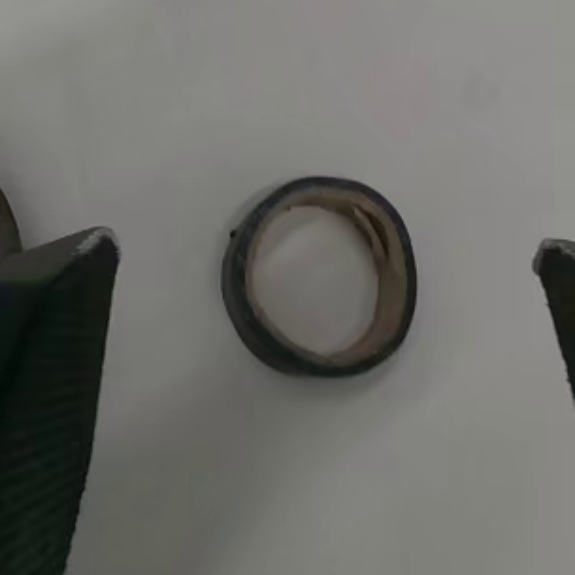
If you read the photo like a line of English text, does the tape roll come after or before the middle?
After

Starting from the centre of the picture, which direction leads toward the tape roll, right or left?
Right

